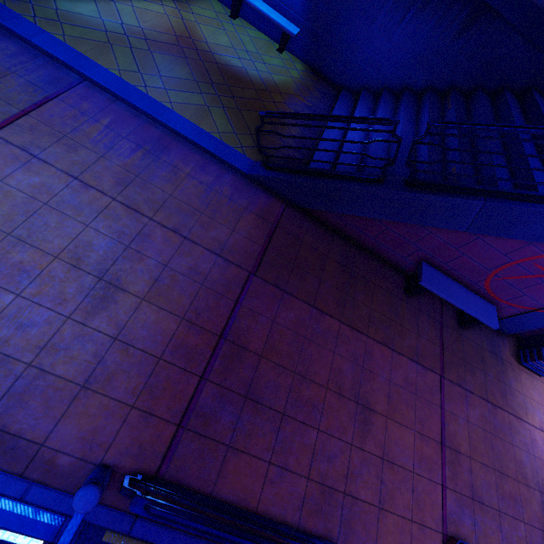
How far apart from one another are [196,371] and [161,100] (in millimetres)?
5990

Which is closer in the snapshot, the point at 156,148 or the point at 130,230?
the point at 130,230

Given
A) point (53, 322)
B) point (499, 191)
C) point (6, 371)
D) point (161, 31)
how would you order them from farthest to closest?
point (161, 31) → point (499, 191) → point (53, 322) → point (6, 371)

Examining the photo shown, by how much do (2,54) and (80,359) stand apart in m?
6.13

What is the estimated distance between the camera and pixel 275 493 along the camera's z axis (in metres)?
4.01

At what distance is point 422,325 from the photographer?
671 cm

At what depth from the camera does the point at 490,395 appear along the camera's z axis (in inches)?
261

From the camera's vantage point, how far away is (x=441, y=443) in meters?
5.52

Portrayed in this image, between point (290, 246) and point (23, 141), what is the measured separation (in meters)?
5.18

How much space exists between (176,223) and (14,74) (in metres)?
4.15

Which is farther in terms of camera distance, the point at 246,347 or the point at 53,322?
the point at 246,347

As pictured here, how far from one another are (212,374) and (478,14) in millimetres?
11508

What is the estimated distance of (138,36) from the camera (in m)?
6.84

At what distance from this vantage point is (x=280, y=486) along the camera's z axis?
4070mm

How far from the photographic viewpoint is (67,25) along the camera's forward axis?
19.9 ft

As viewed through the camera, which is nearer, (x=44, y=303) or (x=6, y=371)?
(x=6, y=371)

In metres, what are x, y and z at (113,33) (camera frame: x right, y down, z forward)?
(-3.81, -5.73, 6.53)

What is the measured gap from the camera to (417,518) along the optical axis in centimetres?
470

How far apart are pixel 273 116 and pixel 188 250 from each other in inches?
121

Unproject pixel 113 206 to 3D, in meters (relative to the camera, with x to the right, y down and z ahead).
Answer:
(-2.83, -1.17, 4.85)

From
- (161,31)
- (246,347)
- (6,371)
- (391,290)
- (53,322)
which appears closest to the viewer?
(6,371)

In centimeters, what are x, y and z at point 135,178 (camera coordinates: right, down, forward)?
(-264, -180, 525)

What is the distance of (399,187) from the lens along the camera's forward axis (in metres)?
5.54
